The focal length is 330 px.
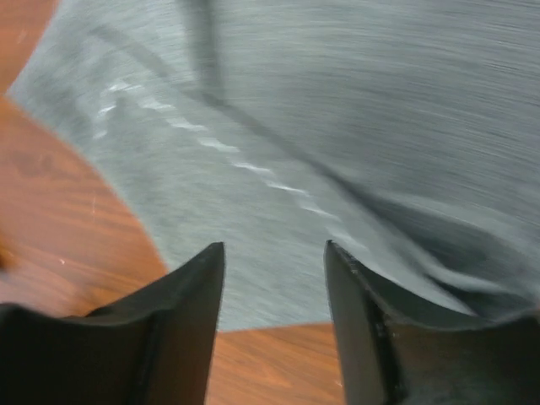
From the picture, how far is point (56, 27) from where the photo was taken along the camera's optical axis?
0.193m

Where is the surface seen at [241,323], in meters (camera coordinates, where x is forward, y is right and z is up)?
(0.303, -0.032, -0.106)

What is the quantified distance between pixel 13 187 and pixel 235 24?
0.359 meters

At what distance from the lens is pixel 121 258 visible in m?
0.345

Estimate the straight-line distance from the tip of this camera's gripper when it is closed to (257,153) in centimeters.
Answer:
6.5

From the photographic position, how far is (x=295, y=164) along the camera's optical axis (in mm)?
186

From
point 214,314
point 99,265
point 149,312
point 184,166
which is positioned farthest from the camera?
point 99,265

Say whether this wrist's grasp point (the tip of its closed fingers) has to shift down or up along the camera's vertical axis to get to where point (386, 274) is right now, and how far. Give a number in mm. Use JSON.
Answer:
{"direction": "down", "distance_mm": 22}

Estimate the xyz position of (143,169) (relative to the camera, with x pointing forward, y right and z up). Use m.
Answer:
(0.226, -0.091, 0.026)

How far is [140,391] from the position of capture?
0.208ft

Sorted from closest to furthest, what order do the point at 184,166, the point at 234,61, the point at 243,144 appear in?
the point at 234,61 < the point at 243,144 < the point at 184,166

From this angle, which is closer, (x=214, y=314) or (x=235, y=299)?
(x=214, y=314)

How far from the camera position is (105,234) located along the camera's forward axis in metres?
0.332

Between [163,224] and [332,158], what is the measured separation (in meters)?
0.136

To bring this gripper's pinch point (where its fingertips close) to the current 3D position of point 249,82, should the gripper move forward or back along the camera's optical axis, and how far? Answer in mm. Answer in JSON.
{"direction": "forward", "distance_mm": 21}

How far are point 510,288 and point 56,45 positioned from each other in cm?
29.0

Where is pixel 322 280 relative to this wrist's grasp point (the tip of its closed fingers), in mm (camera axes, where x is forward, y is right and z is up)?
(77, 33, -32)

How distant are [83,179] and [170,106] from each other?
0.152 meters

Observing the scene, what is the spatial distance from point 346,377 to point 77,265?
0.410 m

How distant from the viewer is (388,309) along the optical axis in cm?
7.5

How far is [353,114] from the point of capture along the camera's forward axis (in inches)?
6.12

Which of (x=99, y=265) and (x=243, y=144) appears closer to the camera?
(x=243, y=144)

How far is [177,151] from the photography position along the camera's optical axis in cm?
20.9

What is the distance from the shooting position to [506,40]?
0.383ft

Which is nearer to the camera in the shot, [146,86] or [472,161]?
[472,161]

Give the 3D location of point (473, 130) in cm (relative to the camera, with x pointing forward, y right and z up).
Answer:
(13.7, 8.2, 3.2)

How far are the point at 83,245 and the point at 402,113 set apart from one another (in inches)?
14.19
